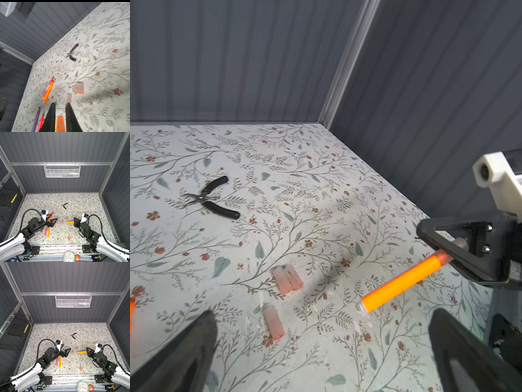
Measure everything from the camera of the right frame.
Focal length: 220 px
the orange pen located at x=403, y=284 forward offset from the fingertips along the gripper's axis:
11 centimeters
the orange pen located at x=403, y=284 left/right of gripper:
right
